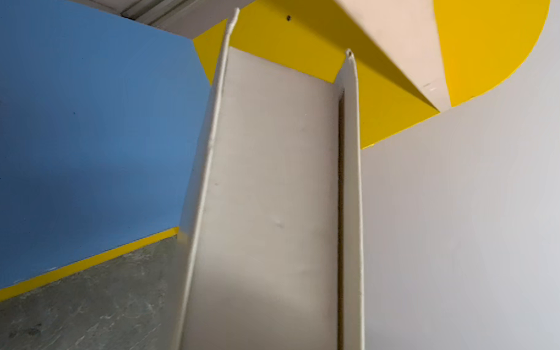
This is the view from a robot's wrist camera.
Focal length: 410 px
Out of pixel (94, 44) and pixel (234, 240), which one is the farther away?
Answer:
pixel (94, 44)
depth check: pixel (272, 46) beyond pixel (139, 208)? Reply YES or NO.
Answer:
YES
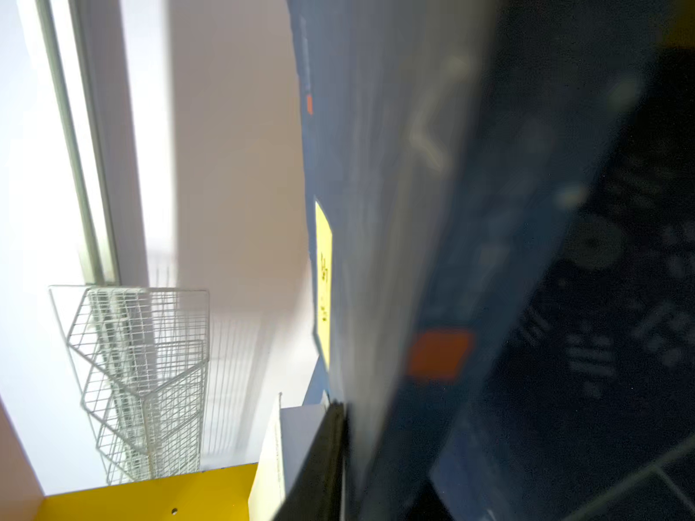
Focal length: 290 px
Out of pixel (261, 474) and pixel (246, 214), which one is the farther away?
Answer:
pixel (246, 214)
depth check: pixel (68, 182) beyond pixel (155, 270)? Reply YES or NO.
Answer:
NO
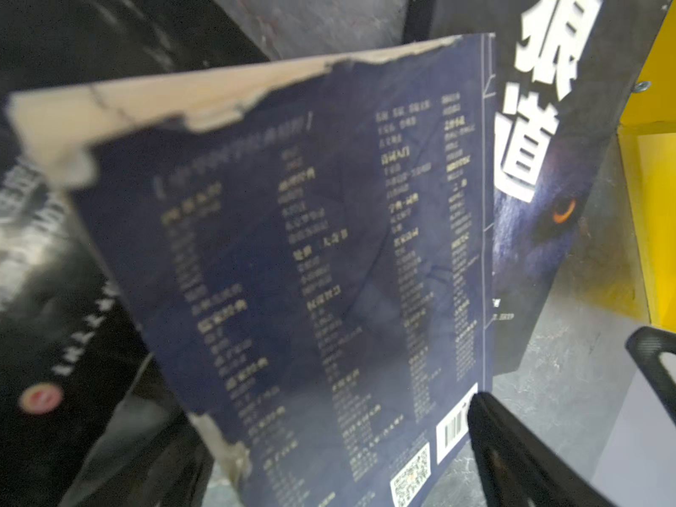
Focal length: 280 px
Out of pixel (524, 428) and pixel (661, 442), which one is the farther away?
Answer:
pixel (661, 442)
depth check: pixel (505, 187) beyond pixel (257, 409)? Reply YES or NO.
Answer:
YES
